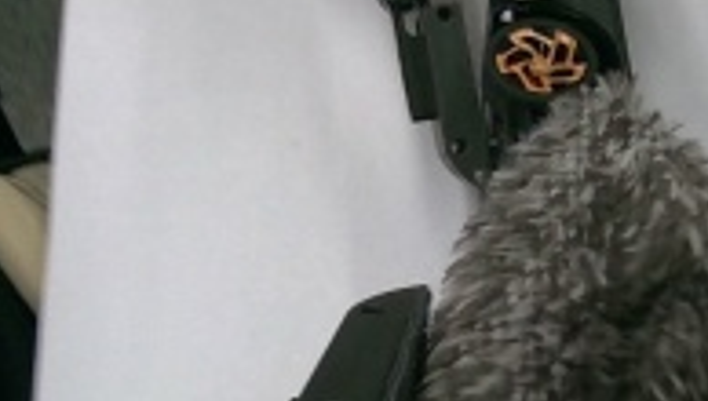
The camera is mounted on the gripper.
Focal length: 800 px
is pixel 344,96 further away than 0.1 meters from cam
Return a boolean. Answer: true
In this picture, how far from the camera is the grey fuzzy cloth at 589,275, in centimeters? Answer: 9.1 centimeters
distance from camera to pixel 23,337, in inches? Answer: 12.6 inches
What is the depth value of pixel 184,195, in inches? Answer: 9.0 inches
